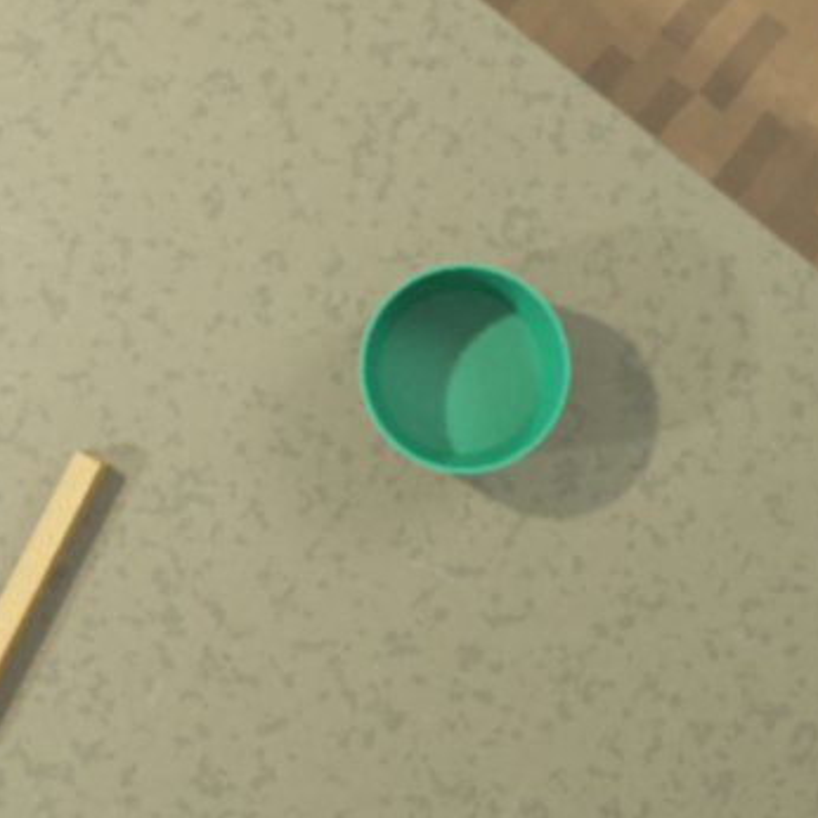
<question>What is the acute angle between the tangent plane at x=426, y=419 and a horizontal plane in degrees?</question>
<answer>0</answer>
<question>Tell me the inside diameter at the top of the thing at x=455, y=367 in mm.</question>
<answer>109</answer>
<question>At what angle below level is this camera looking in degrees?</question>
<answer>89</answer>
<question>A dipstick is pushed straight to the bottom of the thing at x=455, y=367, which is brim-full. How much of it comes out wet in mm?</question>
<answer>64</answer>
